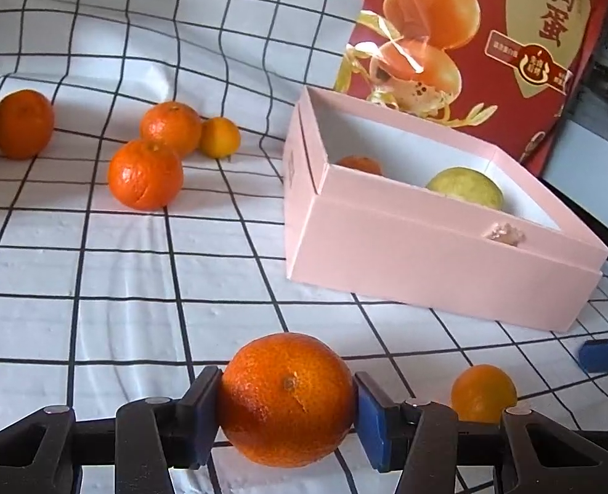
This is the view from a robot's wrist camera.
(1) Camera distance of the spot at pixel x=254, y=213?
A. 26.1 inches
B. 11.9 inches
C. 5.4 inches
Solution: B
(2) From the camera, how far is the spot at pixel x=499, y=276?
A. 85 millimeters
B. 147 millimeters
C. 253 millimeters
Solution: C
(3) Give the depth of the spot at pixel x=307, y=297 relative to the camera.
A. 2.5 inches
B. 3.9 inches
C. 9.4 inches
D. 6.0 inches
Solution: C
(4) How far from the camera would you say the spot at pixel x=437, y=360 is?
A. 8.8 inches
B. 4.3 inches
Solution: A
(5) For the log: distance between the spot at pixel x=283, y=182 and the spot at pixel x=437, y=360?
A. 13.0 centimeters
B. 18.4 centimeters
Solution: B
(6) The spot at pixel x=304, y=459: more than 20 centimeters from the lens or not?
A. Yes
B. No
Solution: B
